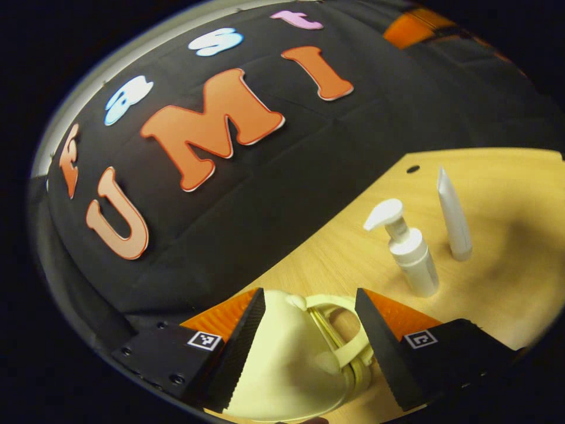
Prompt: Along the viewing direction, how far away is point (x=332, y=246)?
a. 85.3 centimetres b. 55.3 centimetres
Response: b

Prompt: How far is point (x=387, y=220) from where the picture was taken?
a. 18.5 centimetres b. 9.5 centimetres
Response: a

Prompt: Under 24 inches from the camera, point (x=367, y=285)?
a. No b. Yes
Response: b

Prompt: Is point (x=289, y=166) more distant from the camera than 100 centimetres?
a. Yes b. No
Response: b

